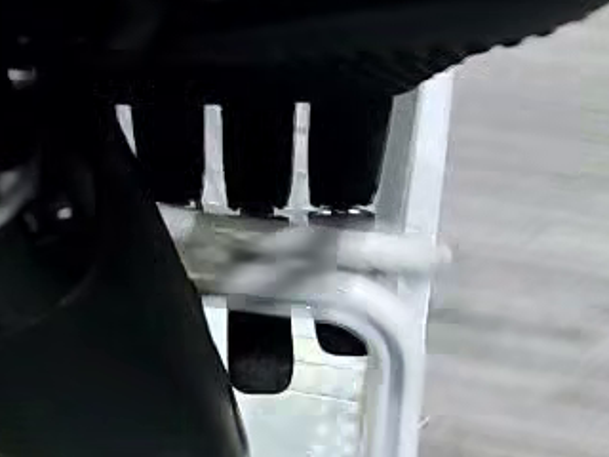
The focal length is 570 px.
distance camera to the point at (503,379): 58.5 centimeters
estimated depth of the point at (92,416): 6.3 centimeters
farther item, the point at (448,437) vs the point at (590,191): the point at (590,191)
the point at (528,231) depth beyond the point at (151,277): 62.1 centimeters
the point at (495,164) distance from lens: 73.0 centimeters
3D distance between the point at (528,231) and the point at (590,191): 9.9 centimeters
